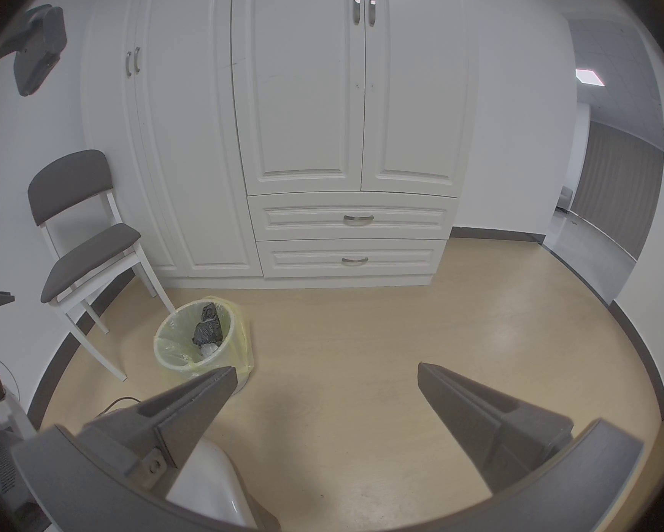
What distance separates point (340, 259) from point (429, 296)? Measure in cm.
46cm

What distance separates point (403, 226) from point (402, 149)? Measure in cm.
28cm

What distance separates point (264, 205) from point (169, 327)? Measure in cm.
50cm

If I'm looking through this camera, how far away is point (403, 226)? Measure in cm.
73cm

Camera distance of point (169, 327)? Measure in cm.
43cm

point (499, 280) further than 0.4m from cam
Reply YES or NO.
YES

